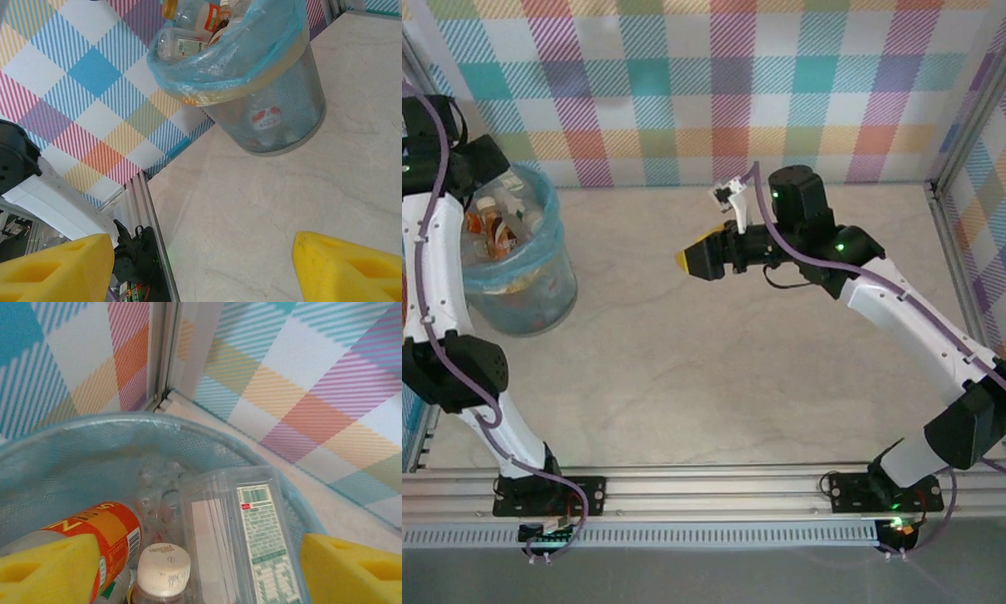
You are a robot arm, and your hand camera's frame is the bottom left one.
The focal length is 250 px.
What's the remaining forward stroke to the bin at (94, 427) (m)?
~0.100 m.
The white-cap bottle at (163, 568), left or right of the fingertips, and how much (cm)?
2.0 cm left.
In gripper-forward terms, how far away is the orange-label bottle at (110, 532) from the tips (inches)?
~2.4 in.
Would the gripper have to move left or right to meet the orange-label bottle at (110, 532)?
Left.
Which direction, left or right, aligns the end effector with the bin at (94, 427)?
Left.
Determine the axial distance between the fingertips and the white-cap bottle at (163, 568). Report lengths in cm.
~3.0 cm.
